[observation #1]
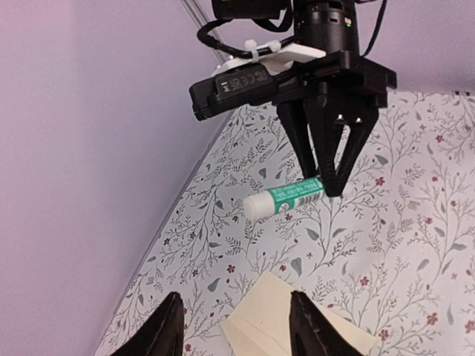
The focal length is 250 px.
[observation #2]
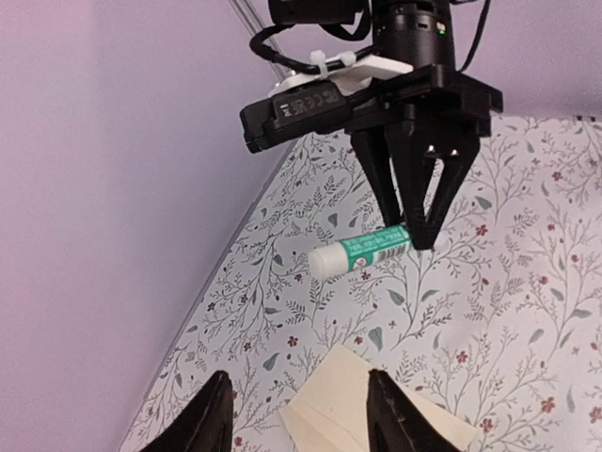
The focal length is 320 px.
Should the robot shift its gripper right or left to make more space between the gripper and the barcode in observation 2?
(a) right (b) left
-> b
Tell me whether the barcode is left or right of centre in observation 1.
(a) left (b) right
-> b
